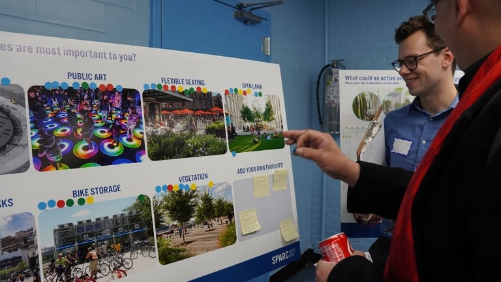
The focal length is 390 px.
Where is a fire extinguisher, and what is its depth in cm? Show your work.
Pixel: (329, 97)
Edges: (328, 132), (332, 60)
Size in the image = sqrt((332 - 328)^2 + (132 - 60)^2) = 72 px
True size ≈ 41.0 cm
Distance = focal length * true size / size in the image = 390 * 41.0 / 72 = 222.1 cm
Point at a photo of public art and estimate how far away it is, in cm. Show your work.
Pixel: (85, 126)
Edges: (30, 126), (142, 128)
Size in the image = sqrt((142 - 30)^2 + (128 - 126)^2) = 112 px
True size ≈ 23.8 cm
Distance = focal length * true size / size in the image = 390 * 23.8 / 112 = 82.9 cm
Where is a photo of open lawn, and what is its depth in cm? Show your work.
Pixel: (252, 121)
Edges: (231, 89), (271, 149)
Size in the image = sqrt((271 - 231)^2 + (149 - 89)^2) = 72 px
True size ≈ 20.3 cm
Distance = focal length * true size / size in the image = 390 * 20.3 / 72 = 110.0 cm
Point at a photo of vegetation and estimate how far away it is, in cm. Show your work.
Pixel: (194, 221)
Edges: (156, 240), (232, 201)
Size in the image = sqrt((232 - 156)^2 + (240 - 201)^2) = 85 px
True size ≈ 20.9 cm
Distance = focal length * true size / size in the image = 390 * 20.9 / 85 = 95.9 cm
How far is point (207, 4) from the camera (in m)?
1.49
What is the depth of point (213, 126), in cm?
102.5
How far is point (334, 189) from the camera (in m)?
2.33
